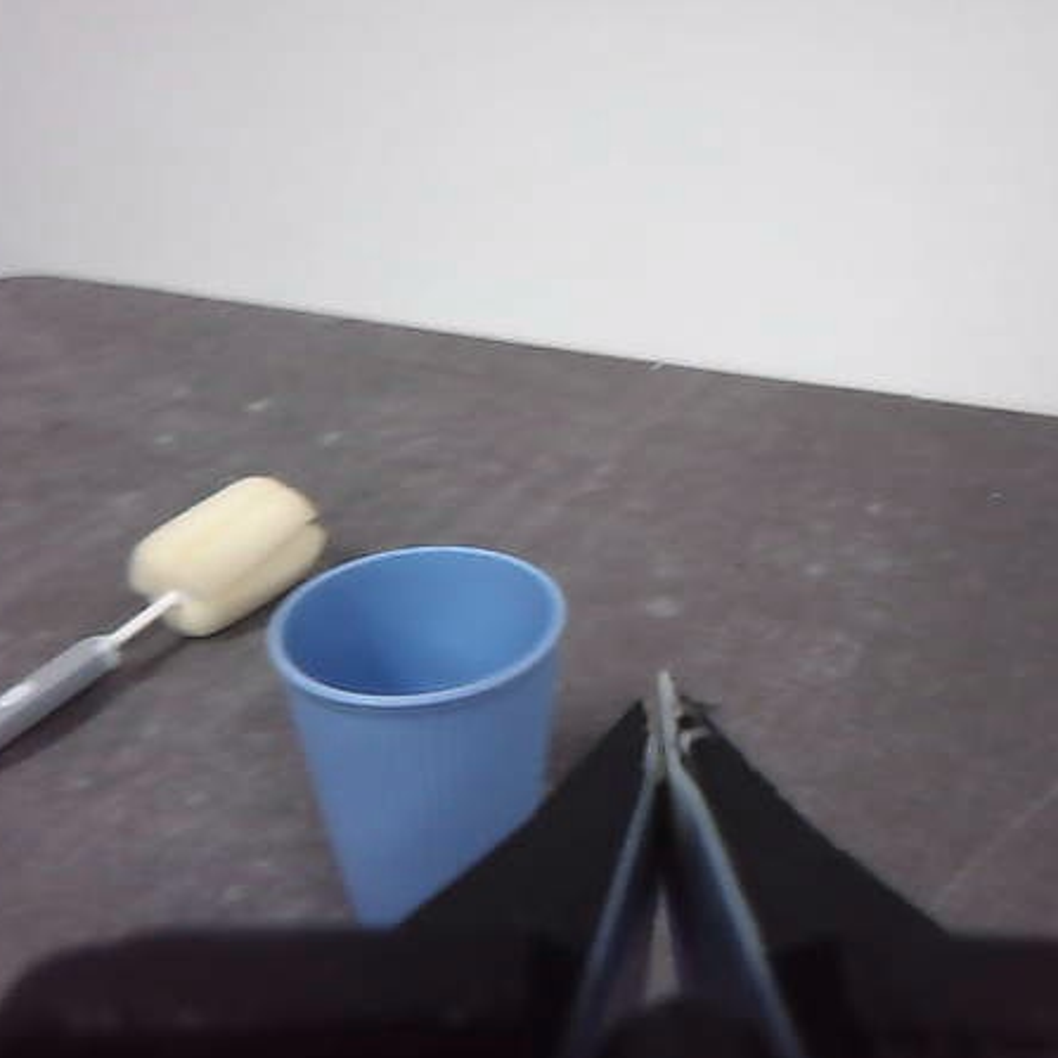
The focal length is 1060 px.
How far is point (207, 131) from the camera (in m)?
0.85
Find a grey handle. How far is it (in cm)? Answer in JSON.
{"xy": [13, 713], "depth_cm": 40.5}
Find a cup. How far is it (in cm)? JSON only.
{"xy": [413, 654], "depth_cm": 35.0}
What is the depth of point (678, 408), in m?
0.73
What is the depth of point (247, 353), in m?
0.80
